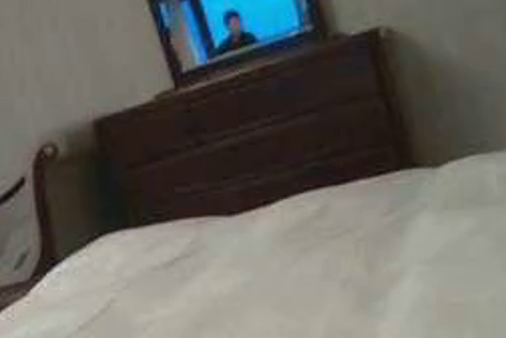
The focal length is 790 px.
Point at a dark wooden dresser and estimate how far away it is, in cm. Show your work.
Pixel: (284, 125)
Opposite edges: (112, 171), (391, 96)
Size in the image = √((391 - 112)² + (171 - 96)²) = 289 px
Real size ≈ 111.1 cm
Distance = focal length × real size / size in the image = 790 × 111.1 / 289 = 303.7 cm
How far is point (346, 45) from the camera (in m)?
2.767
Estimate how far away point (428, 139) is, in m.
3.261
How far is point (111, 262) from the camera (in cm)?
135.1
